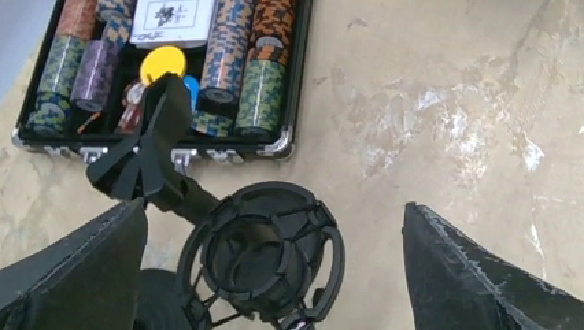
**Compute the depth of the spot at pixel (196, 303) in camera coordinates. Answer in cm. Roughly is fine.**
33

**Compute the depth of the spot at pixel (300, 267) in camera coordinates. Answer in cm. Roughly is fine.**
32

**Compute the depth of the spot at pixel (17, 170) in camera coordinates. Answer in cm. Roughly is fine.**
64

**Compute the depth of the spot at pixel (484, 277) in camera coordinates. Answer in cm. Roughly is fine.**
10

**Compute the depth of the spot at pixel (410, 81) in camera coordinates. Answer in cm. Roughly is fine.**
54

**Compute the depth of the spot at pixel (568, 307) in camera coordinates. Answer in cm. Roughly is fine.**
9

